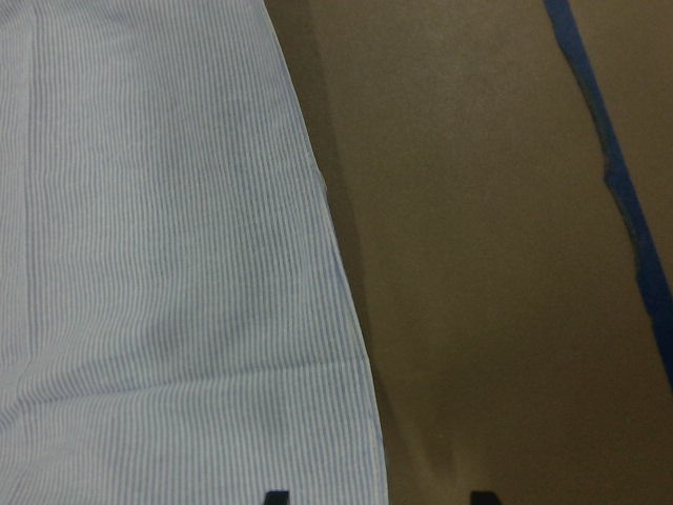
The spot at [172, 238] is how far from the spot at [478, 436]?
1: 10cm
2: 16cm
2
Between the spot at [172, 238] and the spot at [478, 436], which is nearer the lens?
1: the spot at [478, 436]
2: the spot at [172, 238]
1
How far back from the lens is the spot at [655, 96]?
1: 14cm
2: 20cm
2
For this image, determine the depth of the spot at [209, 479].
1: 19cm
2: 77cm
3: 39cm
1
farther from camera: the spot at [283, 298] or the spot at [637, 362]?
1: the spot at [637, 362]
2: the spot at [283, 298]
2
